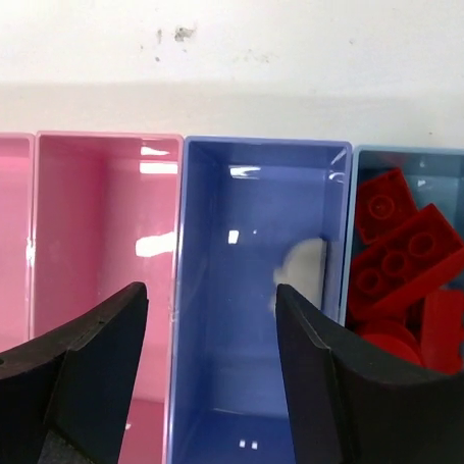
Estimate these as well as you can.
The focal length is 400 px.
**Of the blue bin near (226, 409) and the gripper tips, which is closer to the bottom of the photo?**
The blue bin near (226, 409)

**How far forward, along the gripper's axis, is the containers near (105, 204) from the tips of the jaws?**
10.4 cm

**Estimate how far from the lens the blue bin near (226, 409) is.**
25.6 cm

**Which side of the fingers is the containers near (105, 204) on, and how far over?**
Left 7.3 cm

